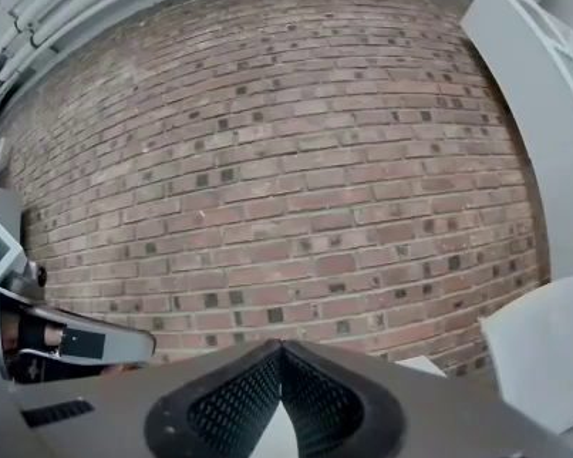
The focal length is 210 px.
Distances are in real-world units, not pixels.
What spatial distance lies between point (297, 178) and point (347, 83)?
381 millimetres

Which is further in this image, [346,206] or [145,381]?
[346,206]

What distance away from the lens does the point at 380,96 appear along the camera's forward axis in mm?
615

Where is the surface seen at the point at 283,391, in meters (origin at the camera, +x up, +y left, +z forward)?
(-0.084, 0.001, 0.094)

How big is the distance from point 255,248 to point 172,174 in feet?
1.177

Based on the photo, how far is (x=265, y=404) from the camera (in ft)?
0.276

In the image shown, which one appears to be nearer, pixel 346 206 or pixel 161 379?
pixel 161 379

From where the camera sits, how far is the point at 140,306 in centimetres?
58.3

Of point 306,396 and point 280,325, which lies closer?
point 306,396

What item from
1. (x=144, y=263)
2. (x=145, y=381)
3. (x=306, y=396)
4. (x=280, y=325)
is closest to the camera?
(x=145, y=381)

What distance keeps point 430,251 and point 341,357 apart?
1.983ft

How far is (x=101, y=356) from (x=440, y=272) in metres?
0.719

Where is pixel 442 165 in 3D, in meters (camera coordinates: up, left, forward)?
(0.199, -0.485, 0.577)

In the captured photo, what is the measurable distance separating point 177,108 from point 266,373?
837 mm

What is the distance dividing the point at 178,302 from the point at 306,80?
2.659 feet

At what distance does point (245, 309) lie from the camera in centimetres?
56.4

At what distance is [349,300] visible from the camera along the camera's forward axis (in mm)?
550

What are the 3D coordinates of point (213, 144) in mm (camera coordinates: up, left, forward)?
(264, 223, 626)

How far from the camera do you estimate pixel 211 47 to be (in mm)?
683

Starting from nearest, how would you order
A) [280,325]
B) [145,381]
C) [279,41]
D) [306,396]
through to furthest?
[145,381] < [306,396] < [280,325] < [279,41]

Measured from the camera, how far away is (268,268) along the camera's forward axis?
1.879 ft

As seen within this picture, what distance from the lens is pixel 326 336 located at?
21.32 inches

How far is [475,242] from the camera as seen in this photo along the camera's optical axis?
544 mm
